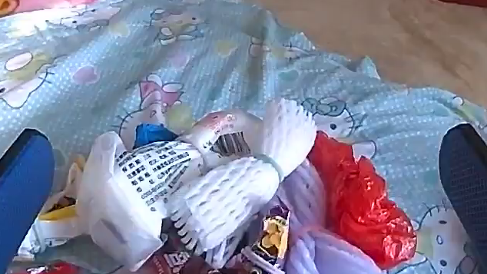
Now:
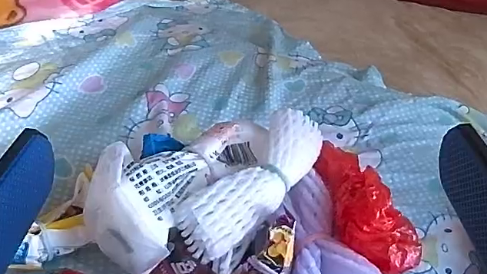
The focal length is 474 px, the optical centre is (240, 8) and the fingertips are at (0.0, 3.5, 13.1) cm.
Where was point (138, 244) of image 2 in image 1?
[132, 235]
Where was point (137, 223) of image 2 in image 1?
[130, 214]
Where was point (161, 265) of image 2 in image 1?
[154, 256]
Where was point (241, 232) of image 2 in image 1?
[234, 223]
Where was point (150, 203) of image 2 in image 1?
[142, 193]
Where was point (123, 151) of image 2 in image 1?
[115, 141]
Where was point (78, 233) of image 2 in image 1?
[71, 224]
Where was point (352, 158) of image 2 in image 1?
[347, 148]
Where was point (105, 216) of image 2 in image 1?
[98, 207]
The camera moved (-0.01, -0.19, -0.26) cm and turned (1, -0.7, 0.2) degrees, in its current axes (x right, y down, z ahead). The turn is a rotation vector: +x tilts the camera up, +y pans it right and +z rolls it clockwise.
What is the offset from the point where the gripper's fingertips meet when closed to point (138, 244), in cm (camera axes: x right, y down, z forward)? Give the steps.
In image 1: (132, 235)
Lens distortion: too large to triangulate
Depth by eye ≈ 25.1 cm
Right of the camera ≈ -6.1 cm
Down from the camera ≈ 14.0 cm
From the fingertips = (right, down, depth) − fingertips = (-6.1, 14.0, 25.1) − (0.0, 3.5, 13.1) = (-6.1, 10.5, 12.0) cm
Is that point where the fingertips would close? no
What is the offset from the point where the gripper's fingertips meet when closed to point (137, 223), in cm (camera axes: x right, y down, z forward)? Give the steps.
In image 1: (130, 214)
Lens distortion: too large to triangulate
Depth by eye ≈ 25.3 cm
Right of the camera ≈ -6.1 cm
Down from the camera ≈ 12.6 cm
From the fingertips = (right, down, depth) − fingertips = (-6.1, 12.6, 25.3) − (0.0, 3.5, 13.1) = (-6.1, 9.1, 12.2) cm
Is that point where the fingertips would close? no
